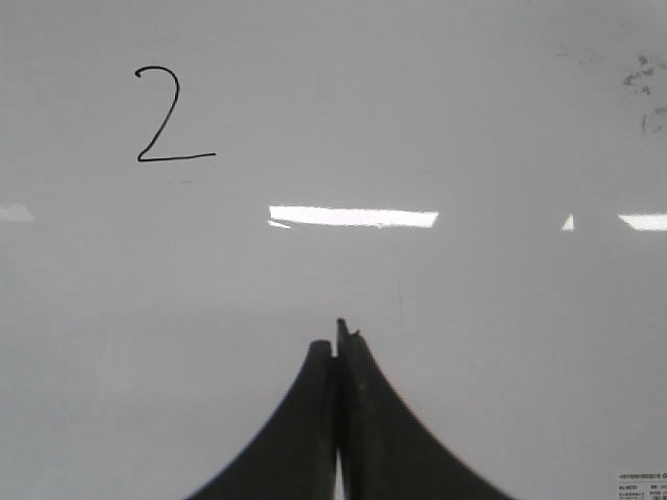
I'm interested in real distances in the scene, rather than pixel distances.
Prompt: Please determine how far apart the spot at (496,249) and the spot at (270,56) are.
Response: Around 211 mm.

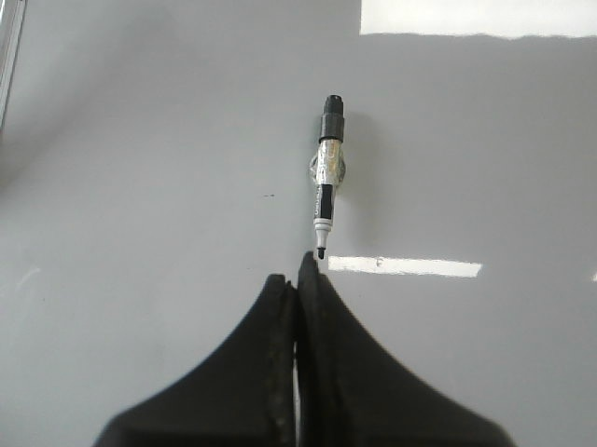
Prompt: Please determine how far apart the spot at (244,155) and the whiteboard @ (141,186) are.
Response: Around 91 mm.

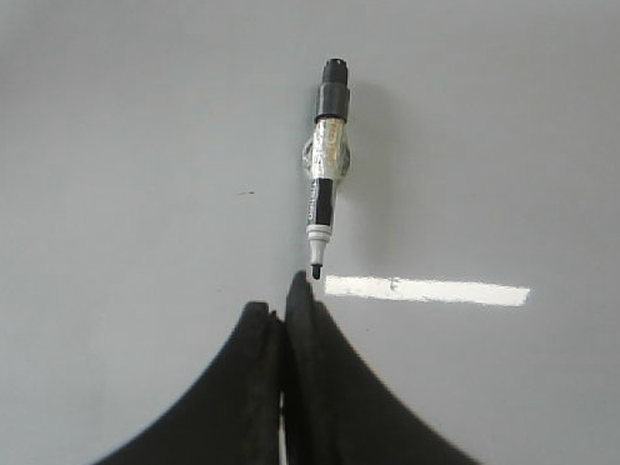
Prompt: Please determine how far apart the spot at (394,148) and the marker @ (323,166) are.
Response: Around 58 mm.

